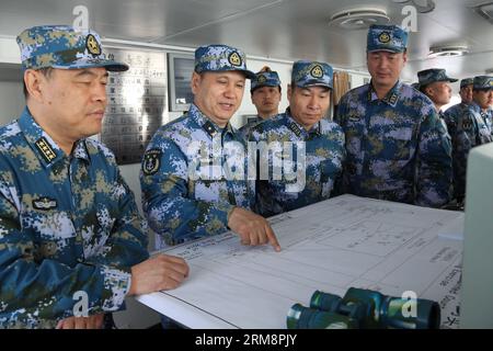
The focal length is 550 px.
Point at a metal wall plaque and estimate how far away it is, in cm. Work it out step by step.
Position in the image: (135, 103)
Edges: (123, 163), (145, 51)
Apparent span = √((145 - 123)² + (163 - 51)²) = 114 px
True span ≈ 53.5 cm
Distance from the camera = focal length × true span / apparent span = 550 × 53.5 / 114 = 258.1 cm
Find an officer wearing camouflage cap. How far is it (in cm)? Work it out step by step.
Position in the image: (204, 159)
Edges: (195, 238), (215, 45)
Apparent span = √((215 - 195)² + (238 - 45)²) = 194 px
True span ≈ 55.9 cm
Distance from the camera = focal length × true span / apparent span = 550 × 55.9 / 194 = 158.5 cm
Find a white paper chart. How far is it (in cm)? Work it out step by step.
Position in the image: (320, 263)
Edges: (138, 298), (460, 239)
Apparent span = √((460 - 138)² + (298 - 239)²) = 327 px
True span ≈ 71.1 cm
Distance from the camera = focal length × true span / apparent span = 550 × 71.1 / 327 = 119.6 cm
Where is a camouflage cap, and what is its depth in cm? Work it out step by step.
Position in the image: (64, 48)
Edges: (18, 42), (127, 66)
Apparent span = √((127 - 18)² + (66 - 42)²) = 112 px
True span ≈ 24.1 cm
Distance from the camera = focal length × true span / apparent span = 550 × 24.1 / 112 = 118.3 cm
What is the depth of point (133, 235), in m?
1.36
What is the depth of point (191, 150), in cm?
159.1
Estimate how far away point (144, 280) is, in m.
1.11
